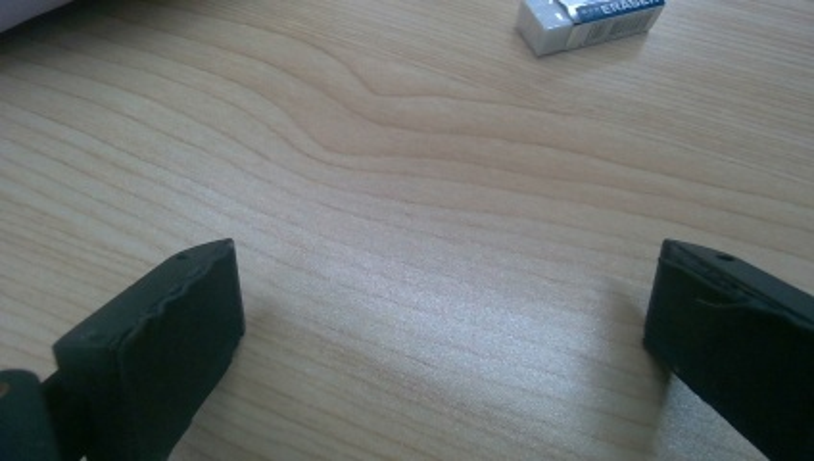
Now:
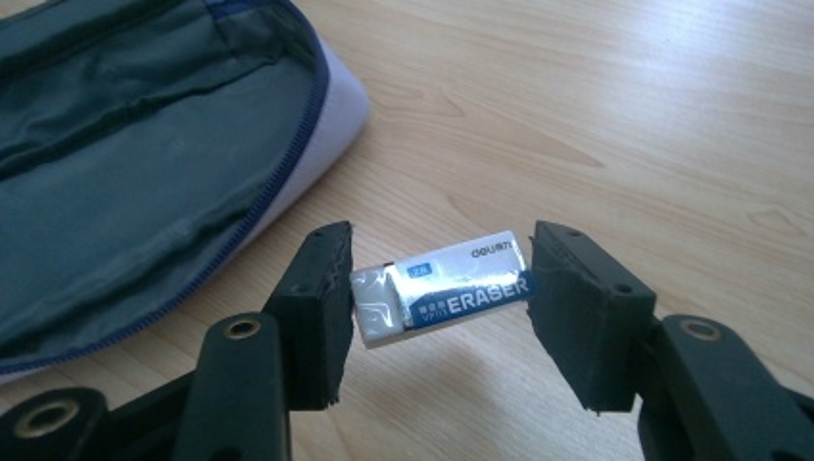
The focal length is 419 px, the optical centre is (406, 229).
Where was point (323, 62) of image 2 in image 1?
out of view
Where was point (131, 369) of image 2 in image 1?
[109, 52]
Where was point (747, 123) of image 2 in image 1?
out of view
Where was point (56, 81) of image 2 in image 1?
out of view
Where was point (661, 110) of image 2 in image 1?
out of view
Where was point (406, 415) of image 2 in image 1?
[423, 57]
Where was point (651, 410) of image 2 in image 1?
on the gripper
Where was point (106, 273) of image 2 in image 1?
out of view
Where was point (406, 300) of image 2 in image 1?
moved
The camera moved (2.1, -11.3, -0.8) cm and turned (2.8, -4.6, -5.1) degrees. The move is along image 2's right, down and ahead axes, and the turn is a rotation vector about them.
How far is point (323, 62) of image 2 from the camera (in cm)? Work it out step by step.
Same point in image 1: out of view, so can't triangulate
Depth ≈ 16.6 cm
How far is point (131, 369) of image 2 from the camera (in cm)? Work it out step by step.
Same point in image 1: (109, 52)
Lens distortion: small
With the camera's turn undone = (109, 52) rotated by (-2.8, 4.6, 5.1) degrees = (177, 61)
Parallax in y = 61 - 369 = -308 px
Pixels from centre = 61 - 229 = -168 px
Depth = (focal length * move down - pixels from centre * move ahead) / parallax = (419 * (-11.3) - (-168) * (-0.8)) / (-308) = (-4734.7 - 134.4) / (-308) = -4869.1 / (-308) = 15.8 cm
